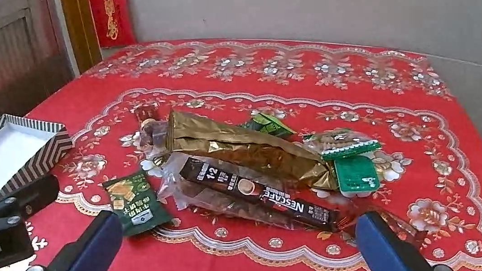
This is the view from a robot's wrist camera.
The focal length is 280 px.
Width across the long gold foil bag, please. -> Around 1.2 inches across.
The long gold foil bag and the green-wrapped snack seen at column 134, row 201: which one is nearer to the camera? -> The long gold foil bag, I think.
